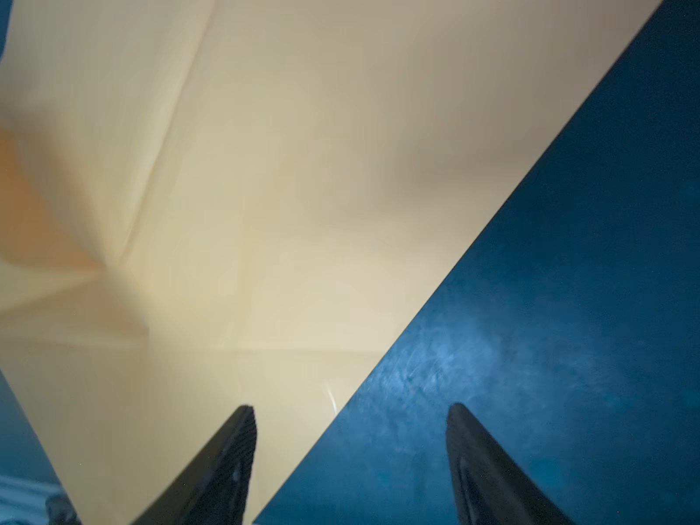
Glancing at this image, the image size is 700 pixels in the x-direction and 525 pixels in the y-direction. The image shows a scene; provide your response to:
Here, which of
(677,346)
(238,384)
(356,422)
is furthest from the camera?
(238,384)

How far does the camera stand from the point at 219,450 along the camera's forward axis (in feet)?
0.241

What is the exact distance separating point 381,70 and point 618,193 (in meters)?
0.154

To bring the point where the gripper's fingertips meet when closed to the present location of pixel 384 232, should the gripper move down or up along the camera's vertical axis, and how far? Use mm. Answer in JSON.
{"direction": "up", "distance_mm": 68}

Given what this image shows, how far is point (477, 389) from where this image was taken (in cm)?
20.1

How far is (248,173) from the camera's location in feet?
0.795

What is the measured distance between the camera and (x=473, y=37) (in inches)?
6.90

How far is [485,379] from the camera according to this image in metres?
0.198

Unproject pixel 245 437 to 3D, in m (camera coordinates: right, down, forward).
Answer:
(-0.030, 0.047, 0.084)

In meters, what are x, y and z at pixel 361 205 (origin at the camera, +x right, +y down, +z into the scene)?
(0.008, -0.039, 0.212)

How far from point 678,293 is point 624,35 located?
0.422ft

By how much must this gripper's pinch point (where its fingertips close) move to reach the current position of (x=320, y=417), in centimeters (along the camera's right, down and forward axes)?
(-2.1, 7.3, 15.3)

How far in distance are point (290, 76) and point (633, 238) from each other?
0.238m

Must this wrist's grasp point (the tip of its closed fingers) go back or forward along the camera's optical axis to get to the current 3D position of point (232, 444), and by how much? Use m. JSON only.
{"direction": "back", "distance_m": 0.018}

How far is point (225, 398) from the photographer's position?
0.285m

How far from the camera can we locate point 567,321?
0.178 metres

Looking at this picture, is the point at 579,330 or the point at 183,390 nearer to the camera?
the point at 579,330

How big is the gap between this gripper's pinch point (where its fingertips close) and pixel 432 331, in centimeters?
12.7

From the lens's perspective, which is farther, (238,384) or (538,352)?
(238,384)

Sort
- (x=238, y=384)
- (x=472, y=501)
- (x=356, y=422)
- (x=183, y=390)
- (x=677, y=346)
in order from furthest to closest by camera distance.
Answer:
1. (x=183, y=390)
2. (x=238, y=384)
3. (x=356, y=422)
4. (x=677, y=346)
5. (x=472, y=501)

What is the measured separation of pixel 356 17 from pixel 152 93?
20.4 centimetres

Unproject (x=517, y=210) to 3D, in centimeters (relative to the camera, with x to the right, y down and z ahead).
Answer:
(10.0, -3.0, 17.9)

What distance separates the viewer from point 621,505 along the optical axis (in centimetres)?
18.0

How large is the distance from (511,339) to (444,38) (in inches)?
7.12

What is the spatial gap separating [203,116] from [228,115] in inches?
1.10

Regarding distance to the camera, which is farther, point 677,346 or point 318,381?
point 318,381

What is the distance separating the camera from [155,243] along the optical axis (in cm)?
29.3
